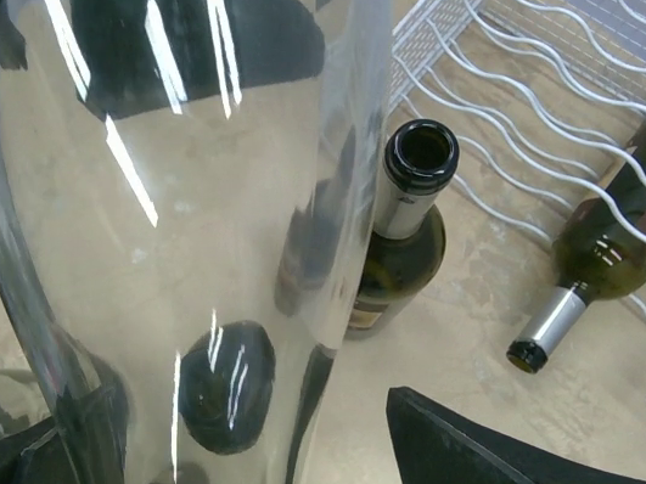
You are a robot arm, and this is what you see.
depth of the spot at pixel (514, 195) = 525 millimetres.
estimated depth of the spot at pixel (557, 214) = 519 millimetres.
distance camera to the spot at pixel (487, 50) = 573 millimetres.
